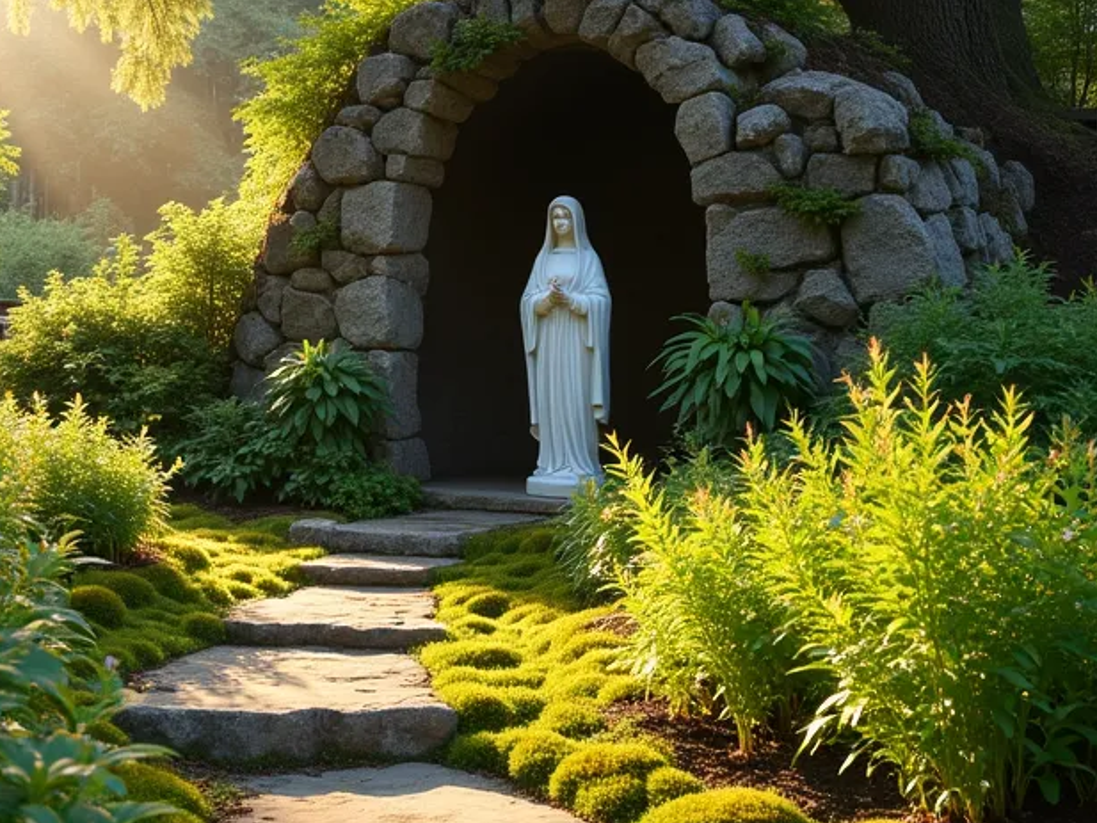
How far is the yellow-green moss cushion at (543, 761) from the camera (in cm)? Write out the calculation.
Edge pixels: (555, 731), (517, 788)
Physical size ≈ 20.0 cm
Apparent size = √((555 - 517)² + (788 - 731)²) = 69 px
Focal length ≈ 1280 px
Distance = focal length · physical size / apparent size = 1280 · 20.0 / 69 = 371.0 cm
